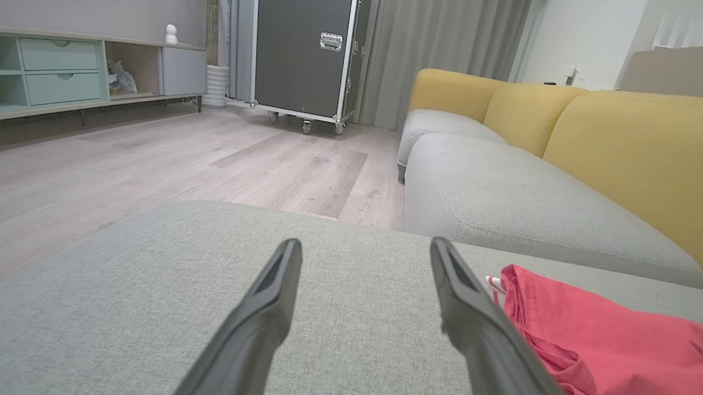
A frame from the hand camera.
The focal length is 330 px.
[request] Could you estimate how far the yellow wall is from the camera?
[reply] I don't see any yellow wall in this image.
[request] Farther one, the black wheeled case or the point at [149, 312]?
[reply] The black wheeled case
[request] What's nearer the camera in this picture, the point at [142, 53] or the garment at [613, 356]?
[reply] The garment at [613, 356]
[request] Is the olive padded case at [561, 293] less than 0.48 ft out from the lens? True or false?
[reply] I can't answer that: there isn't an olive padded case in the photo.
